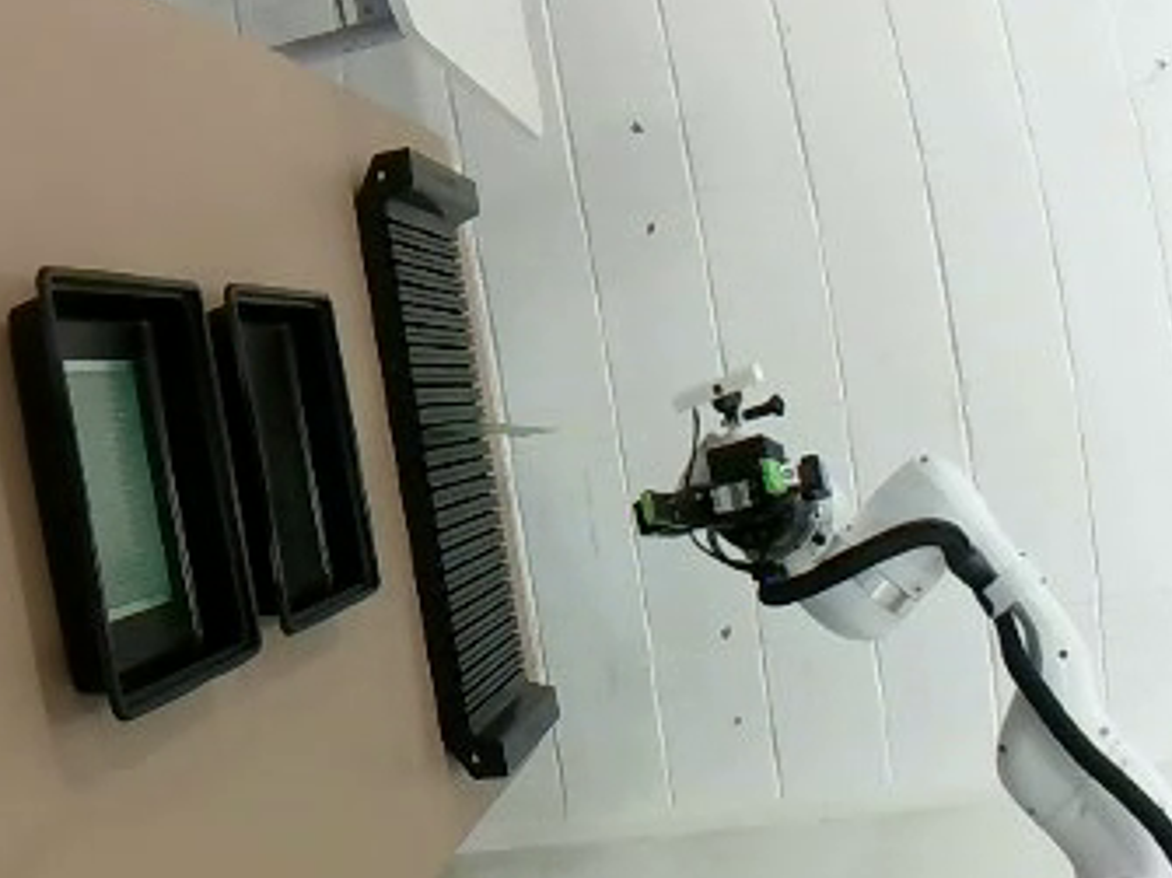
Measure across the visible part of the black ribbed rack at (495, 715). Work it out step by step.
True span ≈ 47.4 cm
Edge pixels: (408, 152), (505, 774)
Span in the image = √((505 - 408)² + (774 - 152)²) = 630 px
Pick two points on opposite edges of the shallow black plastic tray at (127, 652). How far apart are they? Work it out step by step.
True span ≈ 19.0 cm
Edge pixels: (97, 275), (172, 699)
Span in the image = √((172 - 97)² + (699 - 275)²) = 431 px
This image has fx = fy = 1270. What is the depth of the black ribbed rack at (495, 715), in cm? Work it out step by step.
Distance = focal length · true span / span in the image = 1270 · 47.4 / 630 = 95.6 cm
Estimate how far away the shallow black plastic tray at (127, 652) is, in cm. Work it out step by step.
Distance = focal length · true span / span in the image = 1270 · 19.0 / 431 = 56.0 cm
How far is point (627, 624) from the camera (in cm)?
215.1
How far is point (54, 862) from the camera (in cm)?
49.5
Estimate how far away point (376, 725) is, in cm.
84.1
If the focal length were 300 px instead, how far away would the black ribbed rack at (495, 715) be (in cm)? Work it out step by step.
Distance = focal length · true span / span in the image = 300 · 47.4 / 630 = 22.6 cm
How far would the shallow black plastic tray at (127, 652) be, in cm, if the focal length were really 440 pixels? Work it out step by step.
Distance = focal length · true span / span in the image = 440 · 19.0 / 431 = 19.4 cm
